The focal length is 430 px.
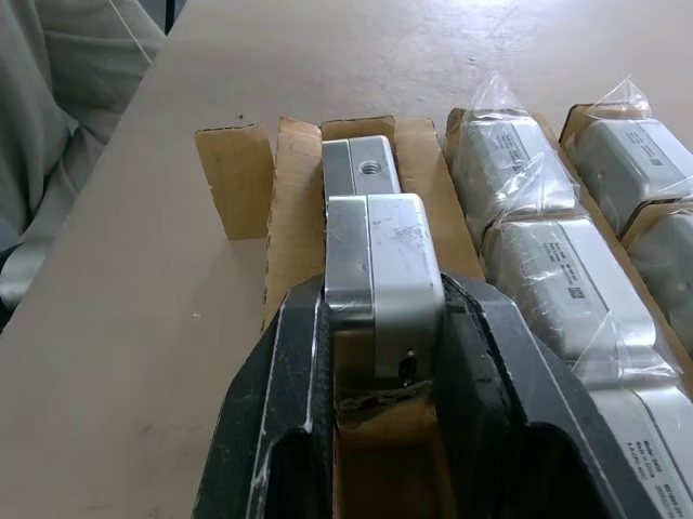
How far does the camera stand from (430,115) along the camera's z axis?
0.23 meters

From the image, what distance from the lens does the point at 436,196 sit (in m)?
0.14

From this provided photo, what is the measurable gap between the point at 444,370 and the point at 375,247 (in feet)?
0.09

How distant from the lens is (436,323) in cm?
7.9

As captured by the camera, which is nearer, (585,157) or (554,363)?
(554,363)

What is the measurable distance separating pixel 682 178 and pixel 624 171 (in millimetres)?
15

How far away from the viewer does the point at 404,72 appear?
25.8 cm

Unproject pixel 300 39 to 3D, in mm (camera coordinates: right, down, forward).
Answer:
(-27, -150, 290)

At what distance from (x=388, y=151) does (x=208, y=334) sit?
3.48 inches

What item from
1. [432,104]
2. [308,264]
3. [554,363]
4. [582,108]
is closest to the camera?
[554,363]

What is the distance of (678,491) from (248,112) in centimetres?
23.0

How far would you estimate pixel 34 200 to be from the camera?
24.07 inches

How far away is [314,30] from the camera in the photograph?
298 mm

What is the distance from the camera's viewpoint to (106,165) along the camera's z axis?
21.1 cm

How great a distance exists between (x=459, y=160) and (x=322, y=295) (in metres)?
0.08

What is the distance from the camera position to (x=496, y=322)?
7.2cm

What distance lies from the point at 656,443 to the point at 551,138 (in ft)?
0.36

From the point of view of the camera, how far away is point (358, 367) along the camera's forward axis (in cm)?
8.7

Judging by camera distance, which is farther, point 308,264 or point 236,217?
point 236,217

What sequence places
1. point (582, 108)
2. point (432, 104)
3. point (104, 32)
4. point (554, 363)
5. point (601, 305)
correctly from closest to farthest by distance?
1. point (554, 363)
2. point (601, 305)
3. point (582, 108)
4. point (432, 104)
5. point (104, 32)

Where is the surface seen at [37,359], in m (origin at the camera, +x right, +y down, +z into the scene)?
(-0.104, 0.035, 0.145)

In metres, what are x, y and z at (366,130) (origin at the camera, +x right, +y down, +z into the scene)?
(0.009, -0.046, 0.152)

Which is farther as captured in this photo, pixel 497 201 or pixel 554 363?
pixel 497 201
